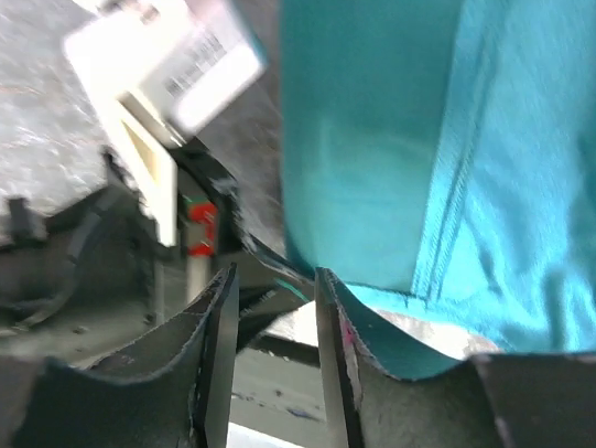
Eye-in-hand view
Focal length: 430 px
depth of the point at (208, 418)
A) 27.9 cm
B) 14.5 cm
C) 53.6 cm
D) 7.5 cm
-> D
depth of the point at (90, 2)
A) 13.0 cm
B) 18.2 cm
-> A
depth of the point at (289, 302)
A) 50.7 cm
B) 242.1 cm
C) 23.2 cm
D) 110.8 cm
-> C
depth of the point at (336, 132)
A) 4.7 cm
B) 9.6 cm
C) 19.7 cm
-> C
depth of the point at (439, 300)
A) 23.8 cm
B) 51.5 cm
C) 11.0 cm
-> A
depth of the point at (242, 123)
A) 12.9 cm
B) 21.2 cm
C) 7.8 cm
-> B
